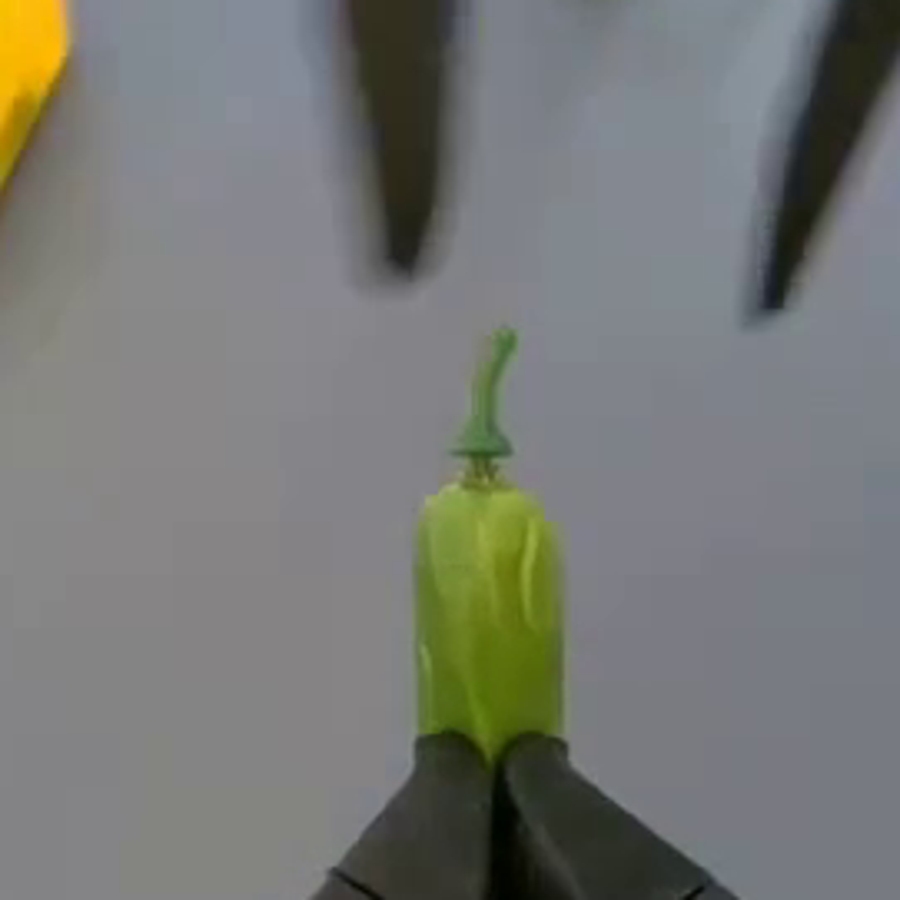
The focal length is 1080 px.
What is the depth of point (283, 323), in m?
0.351
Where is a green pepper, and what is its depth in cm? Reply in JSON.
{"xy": [486, 536], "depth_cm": 10.8}
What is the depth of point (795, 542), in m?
0.293
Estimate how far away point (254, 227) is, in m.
0.371
